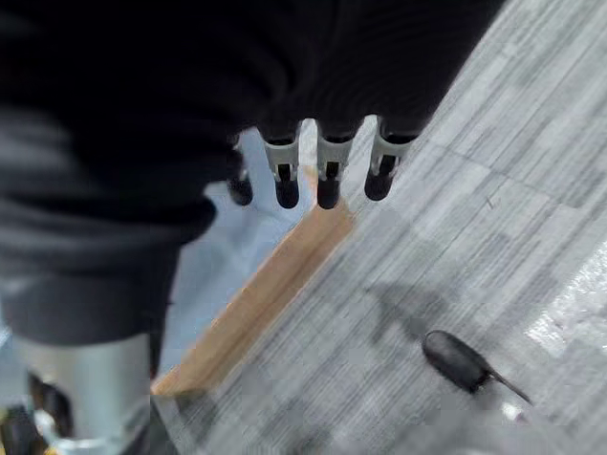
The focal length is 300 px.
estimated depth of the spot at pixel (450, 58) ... 7.5 centimetres.
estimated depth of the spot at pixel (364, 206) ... 66.8 centimetres.
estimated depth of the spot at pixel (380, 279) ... 60.6 centimetres.
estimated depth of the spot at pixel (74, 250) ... 7.1 centimetres.
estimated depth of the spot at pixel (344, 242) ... 65.7 centimetres.
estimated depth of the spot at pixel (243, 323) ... 64.0 centimetres.
